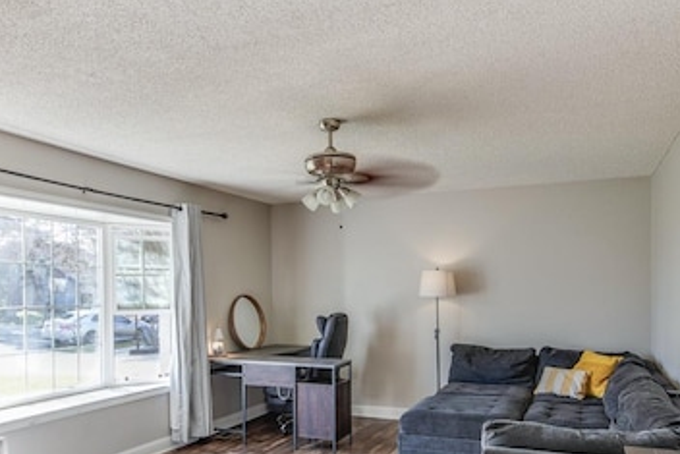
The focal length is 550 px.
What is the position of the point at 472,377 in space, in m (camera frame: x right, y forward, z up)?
(1.27, 5.16, -1.46)

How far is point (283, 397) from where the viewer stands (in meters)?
5.34

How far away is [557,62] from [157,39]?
1794 millimetres

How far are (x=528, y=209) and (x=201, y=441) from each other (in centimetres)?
390

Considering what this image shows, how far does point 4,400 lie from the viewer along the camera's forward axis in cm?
369

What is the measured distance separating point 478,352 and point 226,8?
415 cm

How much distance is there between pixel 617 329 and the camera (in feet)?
16.9

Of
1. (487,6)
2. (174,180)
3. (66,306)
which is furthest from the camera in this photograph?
(174,180)

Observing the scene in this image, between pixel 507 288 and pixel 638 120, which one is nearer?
pixel 638 120

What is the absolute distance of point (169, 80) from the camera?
284 cm

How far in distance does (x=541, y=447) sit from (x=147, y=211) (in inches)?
149

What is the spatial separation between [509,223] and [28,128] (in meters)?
4.25

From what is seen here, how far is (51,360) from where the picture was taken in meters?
4.07

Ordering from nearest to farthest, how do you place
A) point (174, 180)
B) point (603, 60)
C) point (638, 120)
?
point (603, 60)
point (638, 120)
point (174, 180)

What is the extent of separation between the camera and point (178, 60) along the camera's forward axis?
103 inches

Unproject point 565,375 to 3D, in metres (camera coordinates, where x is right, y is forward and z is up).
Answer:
(1.96, 4.68, -1.31)

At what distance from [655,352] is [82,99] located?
189 inches

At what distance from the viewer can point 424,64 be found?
270 cm

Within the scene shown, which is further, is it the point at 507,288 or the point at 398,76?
the point at 507,288

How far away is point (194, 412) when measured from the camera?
480 cm

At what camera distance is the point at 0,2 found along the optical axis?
2114 millimetres

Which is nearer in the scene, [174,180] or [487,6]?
[487,6]

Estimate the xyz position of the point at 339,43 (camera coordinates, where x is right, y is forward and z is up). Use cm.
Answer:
(0, 246, 76)
